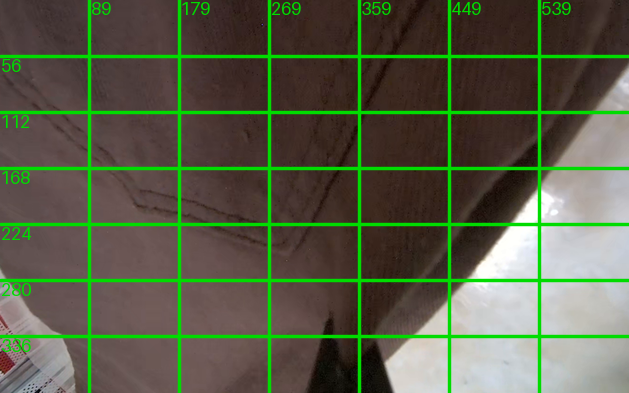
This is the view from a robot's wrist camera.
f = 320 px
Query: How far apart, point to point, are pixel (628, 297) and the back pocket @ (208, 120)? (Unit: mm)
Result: About 138 mm
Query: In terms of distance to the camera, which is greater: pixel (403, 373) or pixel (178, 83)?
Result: Pixel (403, 373)
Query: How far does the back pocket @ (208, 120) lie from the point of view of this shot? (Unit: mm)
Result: About 104 mm
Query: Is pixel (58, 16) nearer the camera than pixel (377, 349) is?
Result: No
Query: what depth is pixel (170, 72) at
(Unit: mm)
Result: About 100 mm
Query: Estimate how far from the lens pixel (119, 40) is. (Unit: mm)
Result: About 102 mm
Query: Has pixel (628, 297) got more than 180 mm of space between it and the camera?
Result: No
